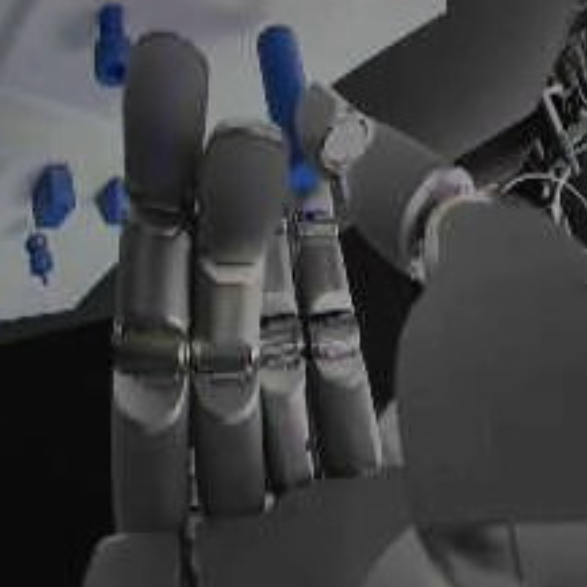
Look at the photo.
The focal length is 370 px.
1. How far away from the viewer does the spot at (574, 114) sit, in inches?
Roughly 48.3in.
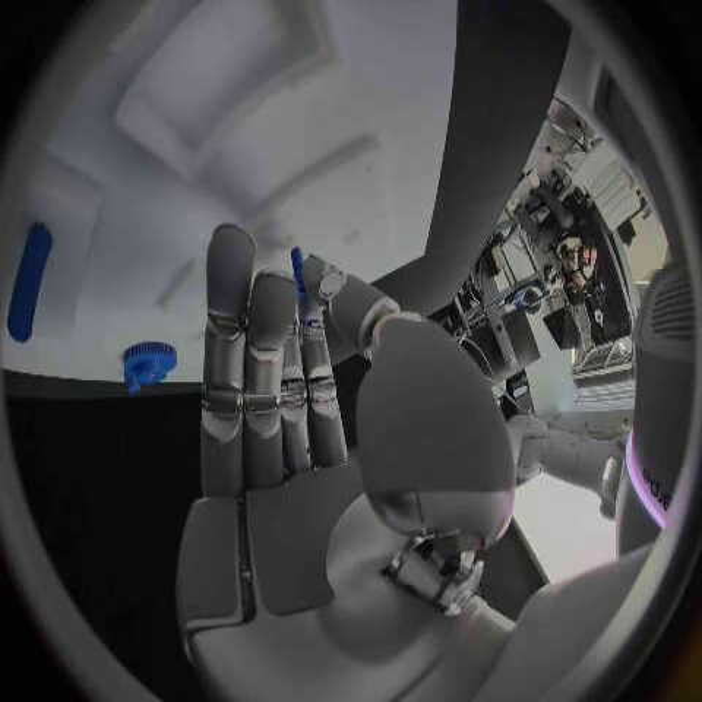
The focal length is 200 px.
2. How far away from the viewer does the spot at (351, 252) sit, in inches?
Roughly 6.9in.
